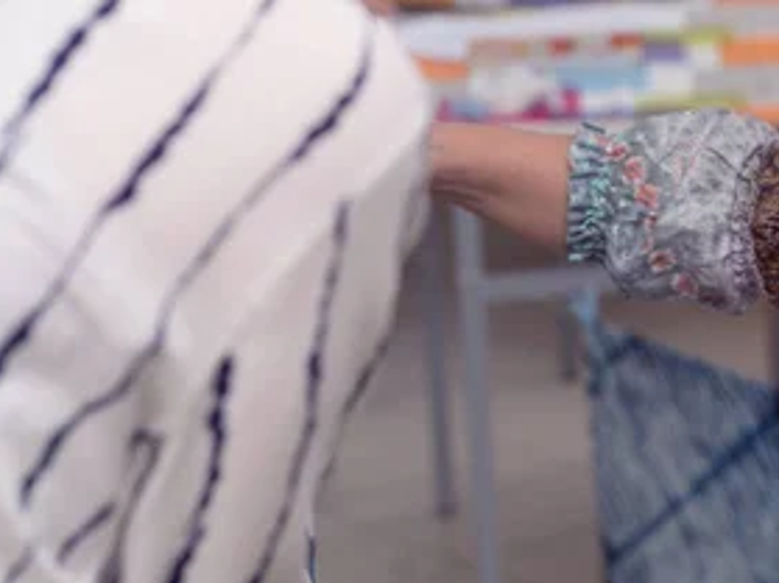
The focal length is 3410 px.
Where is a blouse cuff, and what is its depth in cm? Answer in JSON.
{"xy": [671, 205], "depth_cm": 226.2}
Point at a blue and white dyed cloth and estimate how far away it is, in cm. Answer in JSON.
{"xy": [721, 534], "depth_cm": 407.9}
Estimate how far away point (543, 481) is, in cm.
534.1
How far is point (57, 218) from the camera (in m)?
1.515
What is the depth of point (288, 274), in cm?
155.8
